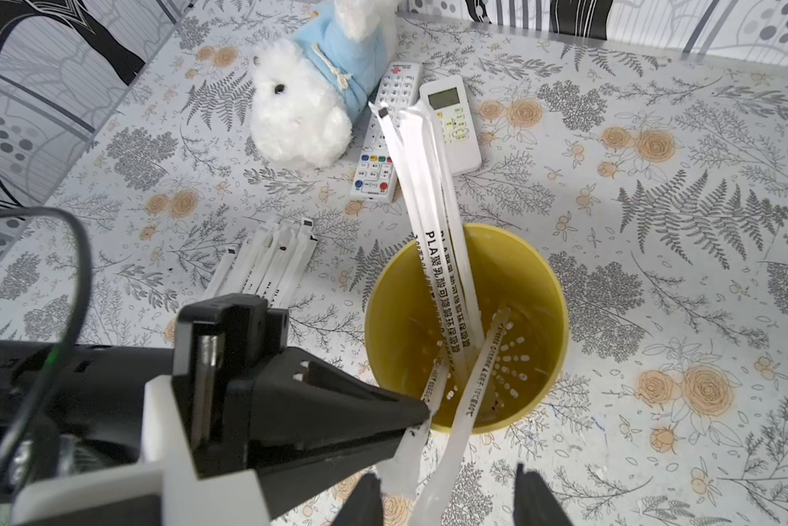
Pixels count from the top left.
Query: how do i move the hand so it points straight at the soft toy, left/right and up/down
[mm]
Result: Move 141 mm to the left and 92 mm up to align with the soft toy.
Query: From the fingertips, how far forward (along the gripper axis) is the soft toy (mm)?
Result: Roughly 379 mm ahead of the tips.
